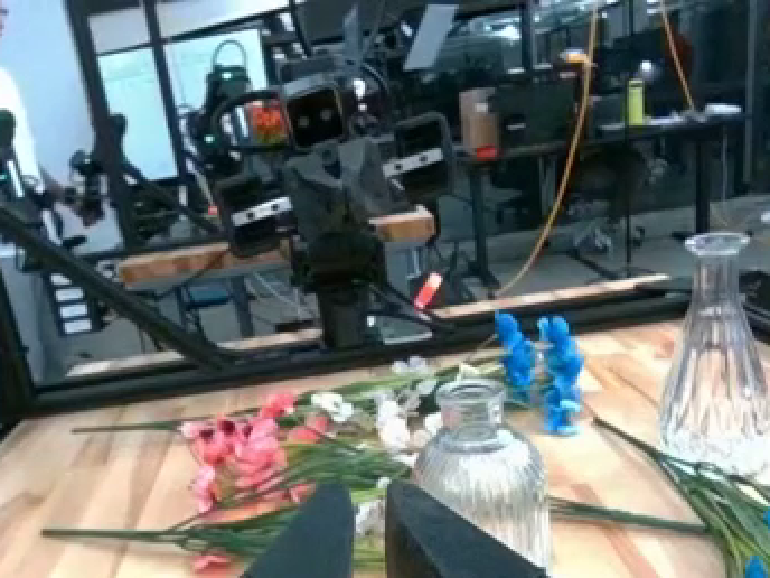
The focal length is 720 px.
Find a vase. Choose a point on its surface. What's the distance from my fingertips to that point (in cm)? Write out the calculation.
Where the fingertips would meet: at (378, 520), depth ≈ 10.9 cm
Vase: at (715, 411), depth ≈ 39.4 cm
Forward = object depth − fingertip depth = 39.4 − 10.9 = 28.5 cm
Right of the fingertips ≈ 21.3 cm
Down from the fingertips ≈ -1.1 cm
Total distance = √(forward² + right² + down²) = √(28.5² + 21.3² + (-1.1)²) = 35.6 cm
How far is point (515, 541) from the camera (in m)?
0.29
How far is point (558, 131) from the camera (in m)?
2.22
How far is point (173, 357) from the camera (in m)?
0.69
